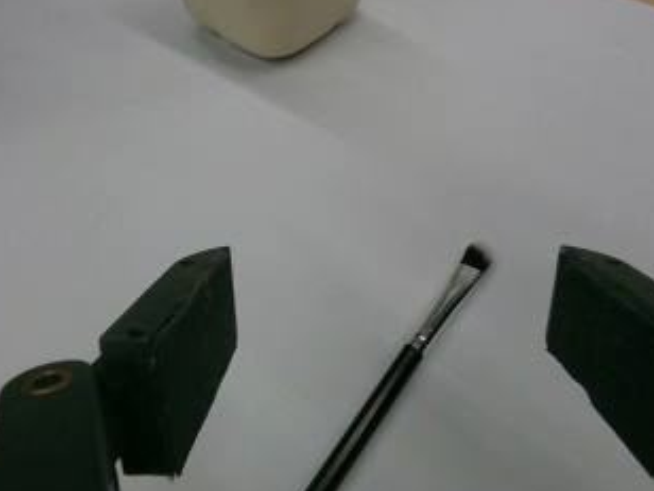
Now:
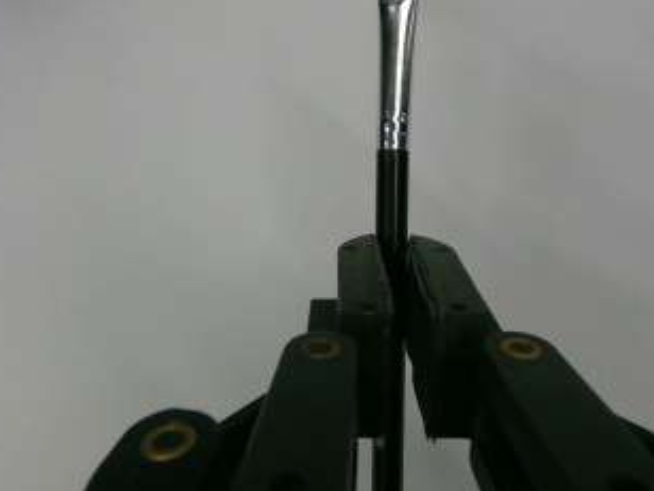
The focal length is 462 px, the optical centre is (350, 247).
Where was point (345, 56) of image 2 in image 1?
[271, 174]
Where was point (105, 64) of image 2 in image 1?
[29, 188]
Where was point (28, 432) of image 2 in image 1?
out of view
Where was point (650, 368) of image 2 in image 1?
[610, 464]
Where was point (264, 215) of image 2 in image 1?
hidden
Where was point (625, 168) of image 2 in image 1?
[543, 261]
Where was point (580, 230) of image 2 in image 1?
[512, 322]
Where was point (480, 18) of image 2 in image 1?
[395, 140]
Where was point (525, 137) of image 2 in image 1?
[446, 237]
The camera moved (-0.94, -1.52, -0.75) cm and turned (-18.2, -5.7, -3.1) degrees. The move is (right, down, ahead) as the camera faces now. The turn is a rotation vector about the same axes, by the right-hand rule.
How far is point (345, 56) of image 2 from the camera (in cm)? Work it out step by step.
Match in image 1: (271, 174)
Lens distortion: small
Without the rotation = (271, 174) rotated by (18.2, 5.7, 3.1) degrees = (321, 8)
Shift in y = 8 - 56 = -48 px
Pixels from centre = 8 - 247 = -239 px
Depth = (focal length * move down - pixels from centre * move ahead) / shift = (462 * (-1.52) - (-239) * (-0.75)) / (-48) = (-702.24 - 179.25) / (-48) = -881.49 / (-48) = 18.4 cm
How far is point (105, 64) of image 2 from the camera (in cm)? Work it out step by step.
Match in image 1: (29, 188)
Lens distortion: small
Without the rotation = (29, 188) rotated by (18.2, 5.7, 3.1) degrees = (73, 19)
Shift in y = 19 - 64 = -45 px
Pixels from centre = 19 - 247 = -228 px
Depth = (focal length * move down - pixels from centre * move ahead) / shift = (462 * (-1.52) - (-228) * (-0.75)) / (-45) = (-702.24 - 171) / (-45) = -873.24 / (-45) = 19.4 cm
